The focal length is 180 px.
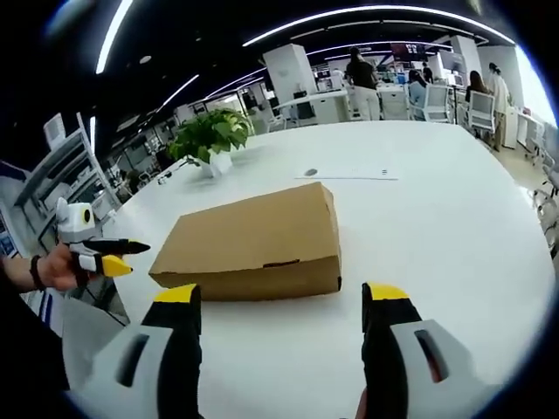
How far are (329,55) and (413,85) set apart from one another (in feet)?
14.28

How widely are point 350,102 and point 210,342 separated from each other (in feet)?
10.14

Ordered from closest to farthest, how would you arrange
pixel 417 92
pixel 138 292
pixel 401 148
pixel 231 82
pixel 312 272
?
pixel 312 272 < pixel 138 292 < pixel 401 148 < pixel 417 92 < pixel 231 82

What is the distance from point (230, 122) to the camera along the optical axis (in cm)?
68.7

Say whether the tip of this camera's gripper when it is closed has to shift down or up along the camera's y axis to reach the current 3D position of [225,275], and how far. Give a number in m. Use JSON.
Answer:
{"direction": "down", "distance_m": 0.029}

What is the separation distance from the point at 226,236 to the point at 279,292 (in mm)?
108

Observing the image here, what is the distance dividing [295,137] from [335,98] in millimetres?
2384

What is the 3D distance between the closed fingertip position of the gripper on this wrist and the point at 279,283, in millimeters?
93

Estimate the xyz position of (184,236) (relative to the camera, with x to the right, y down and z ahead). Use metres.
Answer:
(-0.165, 0.053, 0.287)

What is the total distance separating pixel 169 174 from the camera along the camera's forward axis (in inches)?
47.51

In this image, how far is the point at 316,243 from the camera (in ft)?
0.64

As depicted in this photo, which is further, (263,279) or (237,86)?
(237,86)

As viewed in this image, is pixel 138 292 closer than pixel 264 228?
No

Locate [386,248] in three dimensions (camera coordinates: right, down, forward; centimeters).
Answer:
(17.0, 6.7, 25.4)

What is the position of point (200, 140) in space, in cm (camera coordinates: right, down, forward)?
(-31.1, -25.7, 64.1)

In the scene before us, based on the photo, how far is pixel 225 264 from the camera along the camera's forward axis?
21.0 cm

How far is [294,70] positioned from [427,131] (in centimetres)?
498.2

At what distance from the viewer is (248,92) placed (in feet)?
16.99

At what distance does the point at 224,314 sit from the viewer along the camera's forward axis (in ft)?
0.81

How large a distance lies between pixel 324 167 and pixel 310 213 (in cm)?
33.4

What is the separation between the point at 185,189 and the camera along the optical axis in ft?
2.60

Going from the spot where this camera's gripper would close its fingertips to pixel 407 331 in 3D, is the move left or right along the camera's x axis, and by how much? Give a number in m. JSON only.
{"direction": "right", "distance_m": 0.038}

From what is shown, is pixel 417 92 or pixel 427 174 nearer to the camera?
pixel 427 174

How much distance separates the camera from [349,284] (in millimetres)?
231

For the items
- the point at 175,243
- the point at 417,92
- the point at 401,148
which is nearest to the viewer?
the point at 175,243

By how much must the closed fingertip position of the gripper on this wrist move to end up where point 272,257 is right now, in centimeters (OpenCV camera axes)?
(-2.0, 0.1, 7.1)

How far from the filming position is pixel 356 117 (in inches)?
94.55
